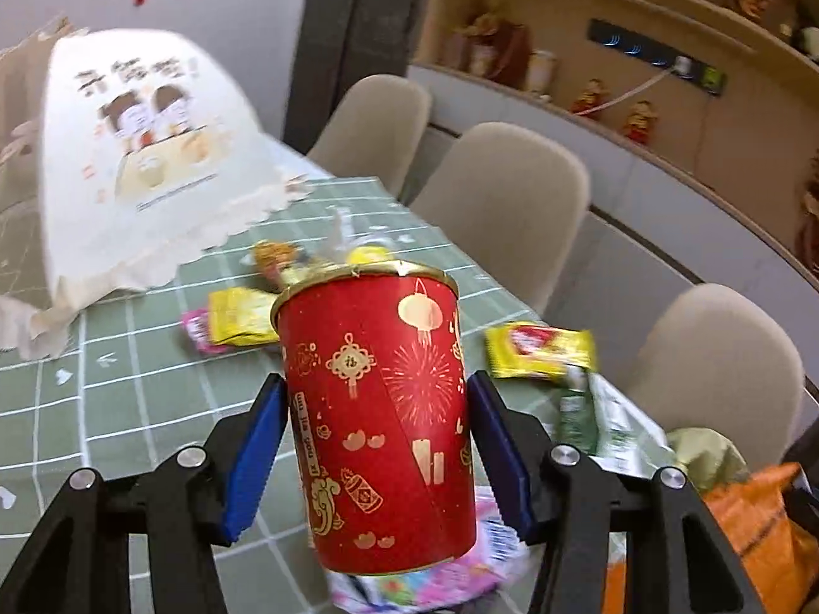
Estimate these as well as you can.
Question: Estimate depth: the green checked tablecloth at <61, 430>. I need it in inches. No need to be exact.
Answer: About 7 inches.

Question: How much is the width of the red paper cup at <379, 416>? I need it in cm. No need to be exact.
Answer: About 5 centimeters.

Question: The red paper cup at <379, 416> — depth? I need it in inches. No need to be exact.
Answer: About 4 inches.

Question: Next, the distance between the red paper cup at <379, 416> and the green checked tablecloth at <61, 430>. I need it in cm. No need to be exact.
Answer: About 24 centimeters.

